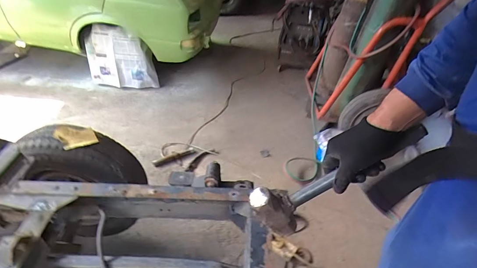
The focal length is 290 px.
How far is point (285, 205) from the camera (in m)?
0.536
